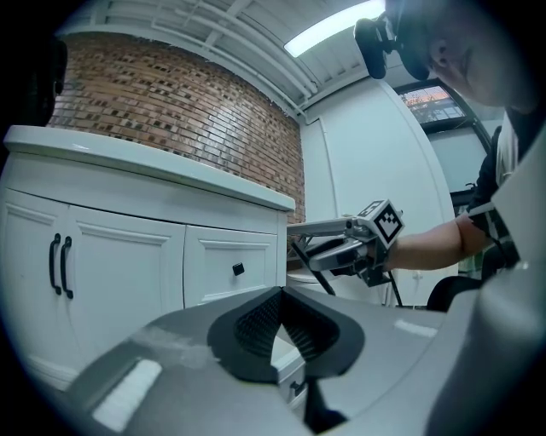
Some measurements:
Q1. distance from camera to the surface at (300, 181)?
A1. 55.5 inches

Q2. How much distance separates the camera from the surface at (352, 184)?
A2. 42.0 inches

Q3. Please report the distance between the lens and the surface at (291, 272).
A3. 34.1 inches

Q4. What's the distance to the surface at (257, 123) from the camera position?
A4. 42.1 inches

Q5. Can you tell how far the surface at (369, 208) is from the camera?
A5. 8.7 inches

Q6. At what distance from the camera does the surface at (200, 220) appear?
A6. 11.5 inches

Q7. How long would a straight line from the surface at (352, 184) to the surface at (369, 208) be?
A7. 41.1 inches

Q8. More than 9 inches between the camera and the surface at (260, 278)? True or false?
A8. true

